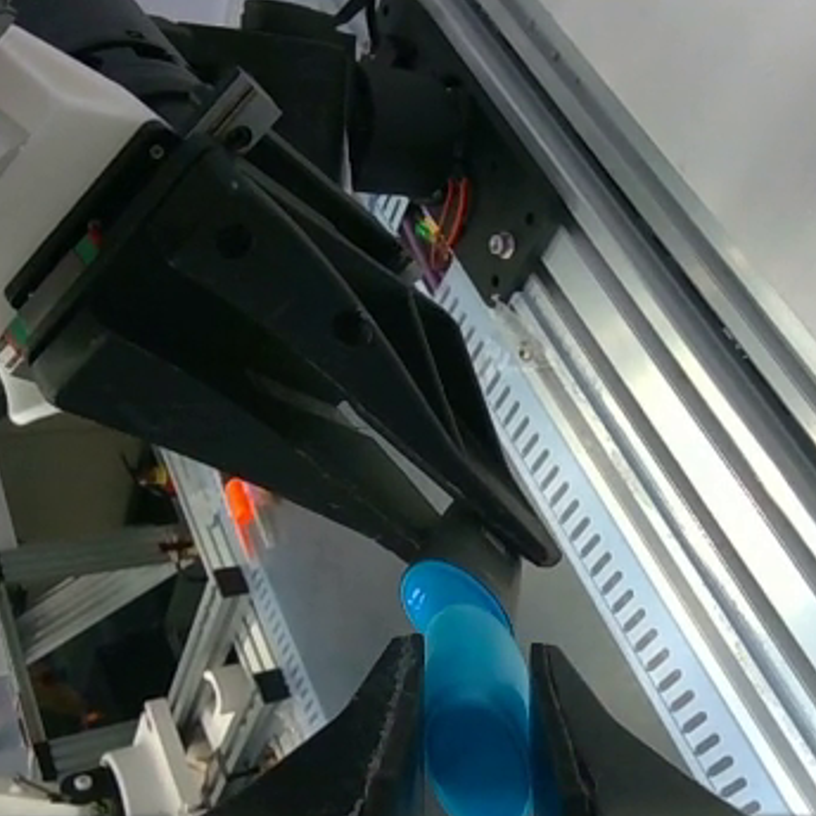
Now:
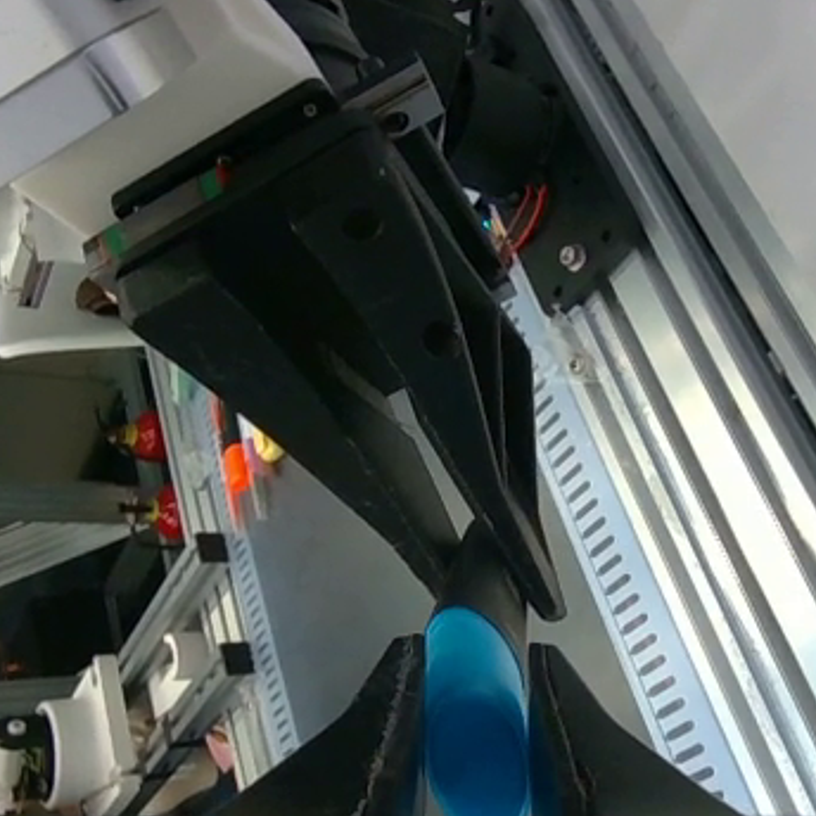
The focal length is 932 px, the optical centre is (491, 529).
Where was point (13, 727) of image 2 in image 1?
[79, 782]
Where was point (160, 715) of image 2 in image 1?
[215, 750]
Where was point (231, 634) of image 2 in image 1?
[264, 662]
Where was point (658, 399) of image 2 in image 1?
[607, 373]
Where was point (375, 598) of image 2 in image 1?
[386, 609]
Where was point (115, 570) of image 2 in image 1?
[171, 607]
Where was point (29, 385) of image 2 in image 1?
[59, 443]
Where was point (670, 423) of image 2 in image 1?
[622, 395]
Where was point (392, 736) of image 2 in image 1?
on the gripper
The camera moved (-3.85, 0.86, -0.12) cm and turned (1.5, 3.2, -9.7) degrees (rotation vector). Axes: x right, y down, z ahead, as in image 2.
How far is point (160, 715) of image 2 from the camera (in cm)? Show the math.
Same point in image 1: (215, 750)
Lens distortion: small
With the camera's turn undone = (215, 750) rotated by (-1.5, -3.2, 9.7) degrees = (119, 725)
Parallax in x = 119 - 160 = -41 px
Pixels from centre = 119 - 491 = -372 px
Depth = (focal length × move right - pixels from centre × move ahead) / parallax = (932 × (-3.85) - (-372) × (-0.12)) / (-41) = (-3588.2 - 44.64) / (-41) = -3632.84 / (-41) = 88.6 cm
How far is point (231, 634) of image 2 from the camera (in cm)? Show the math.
Same point in image 1: (264, 662)
Lens distortion: small
With the camera's turn undone = (264, 662) rotated by (-1.5, -3.2, 9.7) degrees = (186, 644)
Parallax in x = 186 - 231 = -45 px
Pixels from centre = 186 - 491 = -305 px
Depth = (focal length × move right - pixels from centre × move ahead) / parallax = (932 × (-3.85) - (-305) × (-0.12)) / (-45) = (-3588.2 - 36.6) / (-45) = -3624.8 / (-45) = 80.6 cm
